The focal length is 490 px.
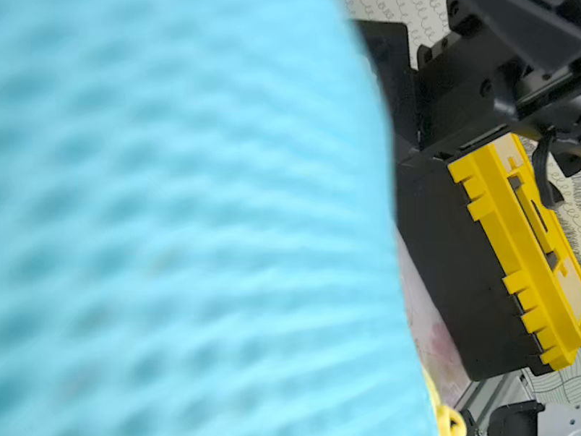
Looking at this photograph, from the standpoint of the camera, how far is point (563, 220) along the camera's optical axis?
0.677 metres

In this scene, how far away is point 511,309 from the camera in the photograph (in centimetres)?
58.9

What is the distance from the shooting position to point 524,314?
575 mm

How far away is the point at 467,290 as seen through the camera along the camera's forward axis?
2.087 feet

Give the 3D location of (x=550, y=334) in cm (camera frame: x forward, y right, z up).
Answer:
(55.8, 32.8, -14.0)

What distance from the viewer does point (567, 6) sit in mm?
157

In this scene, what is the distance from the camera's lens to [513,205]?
1.887ft

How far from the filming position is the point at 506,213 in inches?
22.70

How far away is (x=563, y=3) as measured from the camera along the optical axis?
15.6cm

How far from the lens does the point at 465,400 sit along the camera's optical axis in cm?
64.1
